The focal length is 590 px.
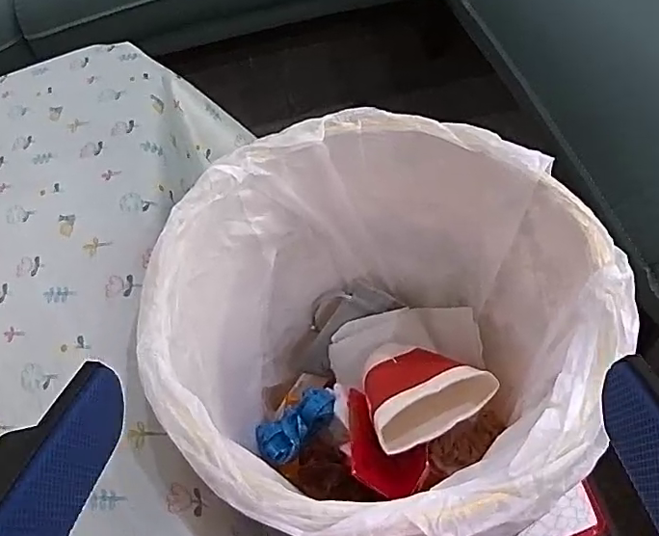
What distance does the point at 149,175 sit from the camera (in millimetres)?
401

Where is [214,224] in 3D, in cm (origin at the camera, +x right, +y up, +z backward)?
(-6.7, 2.5, -34.4)

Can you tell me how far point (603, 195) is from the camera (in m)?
0.518

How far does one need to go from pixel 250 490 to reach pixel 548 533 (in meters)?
0.329

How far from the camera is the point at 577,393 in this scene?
25.1cm

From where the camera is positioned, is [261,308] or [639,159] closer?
[261,308]

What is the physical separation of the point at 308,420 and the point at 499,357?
0.483 feet

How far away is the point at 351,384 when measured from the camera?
1.501 feet

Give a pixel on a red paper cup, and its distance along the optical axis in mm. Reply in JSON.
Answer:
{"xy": [427, 402], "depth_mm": 377}

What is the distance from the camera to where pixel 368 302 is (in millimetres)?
471

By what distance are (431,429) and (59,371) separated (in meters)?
0.233

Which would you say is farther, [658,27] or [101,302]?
[658,27]

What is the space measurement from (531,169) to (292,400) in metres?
0.256

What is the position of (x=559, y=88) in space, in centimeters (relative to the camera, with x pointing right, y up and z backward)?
(23.7, 18.2, -56.5)

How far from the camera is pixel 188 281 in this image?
0.325 meters

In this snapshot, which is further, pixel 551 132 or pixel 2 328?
pixel 551 132

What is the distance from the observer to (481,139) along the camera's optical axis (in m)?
0.349

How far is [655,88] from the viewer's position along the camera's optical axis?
47.1 cm

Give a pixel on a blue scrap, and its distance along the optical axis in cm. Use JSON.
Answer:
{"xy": [295, 415], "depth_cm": 43.8}

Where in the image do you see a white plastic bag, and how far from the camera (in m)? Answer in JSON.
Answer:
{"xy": [389, 219], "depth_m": 0.423}
